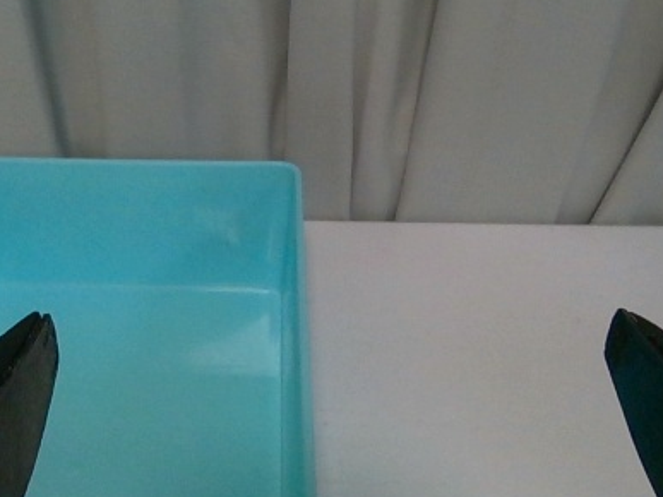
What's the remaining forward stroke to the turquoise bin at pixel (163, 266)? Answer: Roughly 304mm ahead of the tips.
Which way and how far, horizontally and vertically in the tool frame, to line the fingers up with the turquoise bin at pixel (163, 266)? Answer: The gripper should go 75mm to the left and 225mm down.
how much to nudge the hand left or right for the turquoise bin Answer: My estimate is 75mm to the left.
